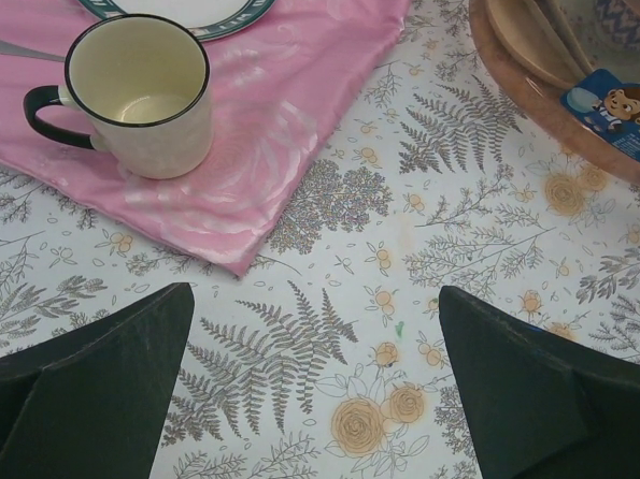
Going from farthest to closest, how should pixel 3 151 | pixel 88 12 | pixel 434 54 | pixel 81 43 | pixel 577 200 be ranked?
pixel 434 54, pixel 577 200, pixel 88 12, pixel 3 151, pixel 81 43

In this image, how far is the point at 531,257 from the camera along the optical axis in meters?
0.375

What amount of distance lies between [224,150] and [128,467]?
28.4 centimetres

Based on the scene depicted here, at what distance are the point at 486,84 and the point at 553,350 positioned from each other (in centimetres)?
40.5

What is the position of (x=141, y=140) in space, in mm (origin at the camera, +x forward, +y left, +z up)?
(275, 117, 65)

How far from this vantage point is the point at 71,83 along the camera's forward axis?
261mm

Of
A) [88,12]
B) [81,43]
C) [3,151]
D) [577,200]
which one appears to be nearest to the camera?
[81,43]

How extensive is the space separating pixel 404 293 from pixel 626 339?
205 mm

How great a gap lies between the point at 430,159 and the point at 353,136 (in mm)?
75

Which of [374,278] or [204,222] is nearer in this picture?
[204,222]

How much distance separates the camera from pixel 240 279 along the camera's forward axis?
328 mm

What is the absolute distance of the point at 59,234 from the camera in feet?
1.038

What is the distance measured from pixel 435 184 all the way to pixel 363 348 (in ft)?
0.532

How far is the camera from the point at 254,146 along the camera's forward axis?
34.9cm

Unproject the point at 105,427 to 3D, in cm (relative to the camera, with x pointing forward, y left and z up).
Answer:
(9.0, 4.6, -4.1)

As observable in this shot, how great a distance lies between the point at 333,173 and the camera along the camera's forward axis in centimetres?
36.9

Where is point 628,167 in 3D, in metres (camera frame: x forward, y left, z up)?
(0.382, -0.282, 0.066)

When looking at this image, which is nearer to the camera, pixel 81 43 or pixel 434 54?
pixel 81 43

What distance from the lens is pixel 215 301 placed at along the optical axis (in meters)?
0.320

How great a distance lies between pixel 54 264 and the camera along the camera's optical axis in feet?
1.015

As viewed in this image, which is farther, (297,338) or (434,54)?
(434,54)

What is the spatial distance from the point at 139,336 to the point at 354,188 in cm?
28.1

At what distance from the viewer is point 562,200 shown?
1.311 feet
